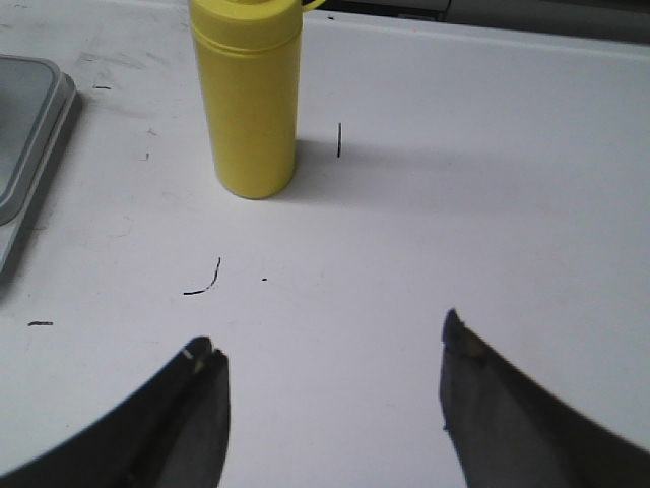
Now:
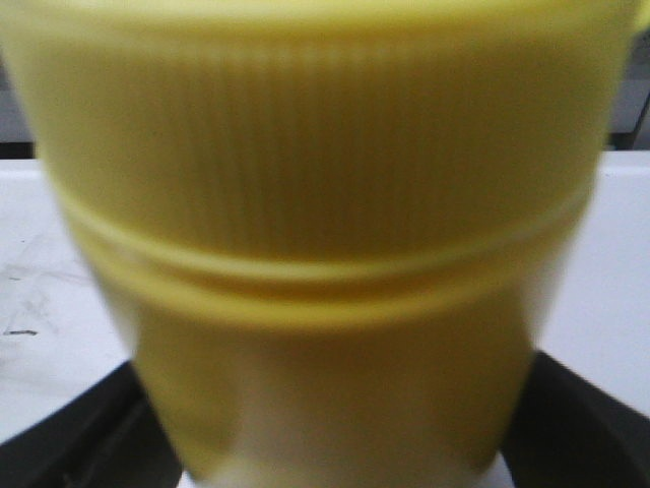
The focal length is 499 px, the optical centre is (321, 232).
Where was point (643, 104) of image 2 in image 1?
out of view
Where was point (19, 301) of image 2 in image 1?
[95, 72]
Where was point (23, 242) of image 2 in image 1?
[87, 39]
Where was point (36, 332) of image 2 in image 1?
[109, 89]
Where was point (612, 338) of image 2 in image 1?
[389, 116]
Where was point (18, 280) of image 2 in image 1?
[91, 61]
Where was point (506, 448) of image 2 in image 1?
on the gripper
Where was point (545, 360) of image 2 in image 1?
on the gripper
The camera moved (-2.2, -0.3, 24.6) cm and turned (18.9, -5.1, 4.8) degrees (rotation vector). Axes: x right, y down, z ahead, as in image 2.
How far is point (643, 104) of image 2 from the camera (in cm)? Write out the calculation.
Same point in image 1: out of view, so can't triangulate
Depth by eye ≈ 29.5 cm
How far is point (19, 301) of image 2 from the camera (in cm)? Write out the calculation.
Same point in image 1: (95, 72)
Lens distortion: small
Without the rotation = (95, 72) rotated by (-18.9, 5.1, -4.8) degrees = (150, 260)
Shift in x = 150 - 19 = 131 px
Pixels from centre = 150 - 321 = -171 px
Depth = (focal length * move right - pixels from centre * move ahead) / shift = (499 * (-2.2) - (-171) * 24.6) / 131 = (-1097.8 - (-4206.6)) / 131 = 3108.8 / 131 = 23.7 cm
